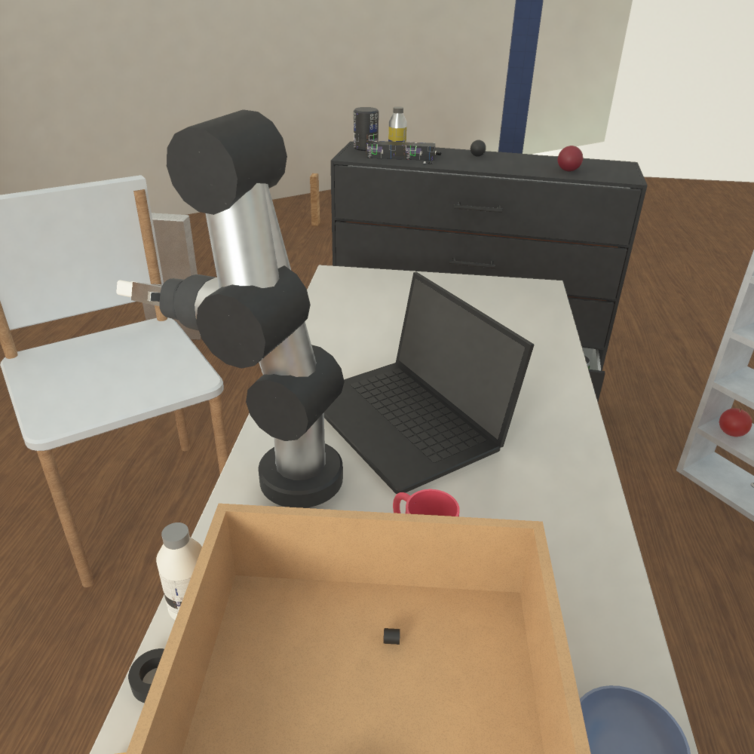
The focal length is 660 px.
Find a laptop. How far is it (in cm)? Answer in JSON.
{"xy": [434, 392], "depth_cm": 121.9}
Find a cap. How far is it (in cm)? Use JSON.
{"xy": [391, 635], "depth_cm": 78.1}
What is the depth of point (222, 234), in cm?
77.7
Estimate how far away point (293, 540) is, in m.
0.829
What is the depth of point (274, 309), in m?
0.786
